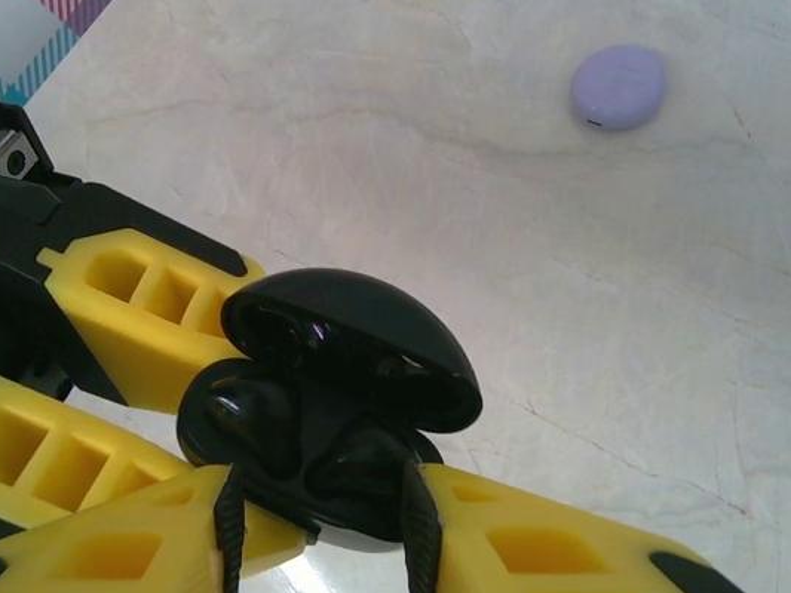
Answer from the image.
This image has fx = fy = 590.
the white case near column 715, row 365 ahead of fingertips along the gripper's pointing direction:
Not in this picture.
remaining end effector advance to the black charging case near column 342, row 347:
1.5 cm.
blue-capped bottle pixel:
Not in frame.
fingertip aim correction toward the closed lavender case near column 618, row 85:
Right 16.9 cm, up 2.5 cm.
